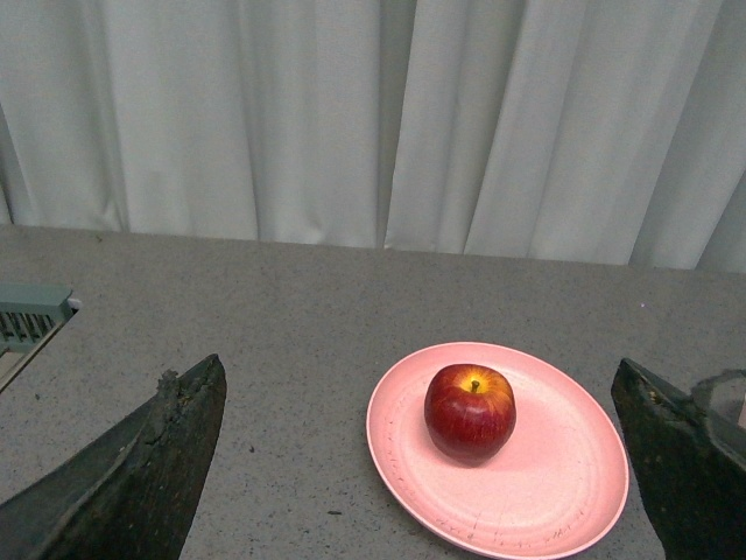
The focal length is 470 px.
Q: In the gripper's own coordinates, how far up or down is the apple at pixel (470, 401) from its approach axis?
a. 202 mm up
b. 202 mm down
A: b
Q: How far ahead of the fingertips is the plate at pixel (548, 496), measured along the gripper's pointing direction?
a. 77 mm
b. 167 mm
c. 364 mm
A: b
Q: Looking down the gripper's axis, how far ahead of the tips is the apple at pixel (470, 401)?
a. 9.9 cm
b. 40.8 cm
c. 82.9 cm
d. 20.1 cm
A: d
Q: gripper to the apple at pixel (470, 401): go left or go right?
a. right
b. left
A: a
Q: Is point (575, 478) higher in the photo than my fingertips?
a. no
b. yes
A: a
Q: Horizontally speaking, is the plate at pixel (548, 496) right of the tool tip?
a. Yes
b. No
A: a
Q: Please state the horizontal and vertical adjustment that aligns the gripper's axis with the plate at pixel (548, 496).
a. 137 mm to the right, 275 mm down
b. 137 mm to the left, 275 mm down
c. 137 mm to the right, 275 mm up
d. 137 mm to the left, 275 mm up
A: a
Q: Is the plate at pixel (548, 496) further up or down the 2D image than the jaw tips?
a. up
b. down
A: b
